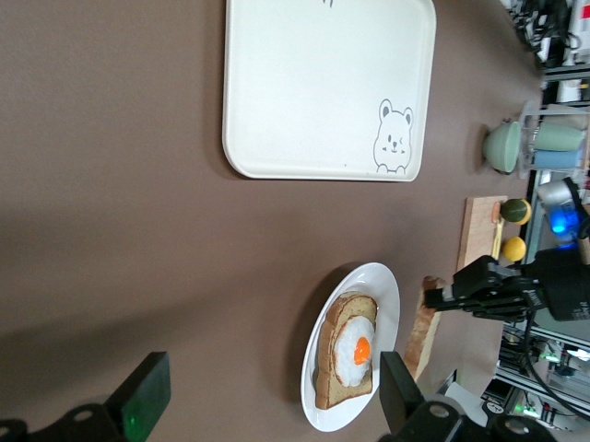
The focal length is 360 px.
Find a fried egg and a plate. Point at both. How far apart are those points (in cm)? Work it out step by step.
Fried egg: at (353, 344), depth ≈ 44.7 cm
Plate: at (373, 280), depth ≈ 48.5 cm
Gap in the image plane ≈ 8.2 cm
Depth gap = 48.5 − 44.7 = 3.8 cm
Distance = √(gap in the image plane² + depth gap²) = √(8.2² + 3.8²) = 9.0 cm
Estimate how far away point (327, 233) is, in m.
0.432
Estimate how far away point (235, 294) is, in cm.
33.6
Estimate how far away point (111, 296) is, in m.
0.249
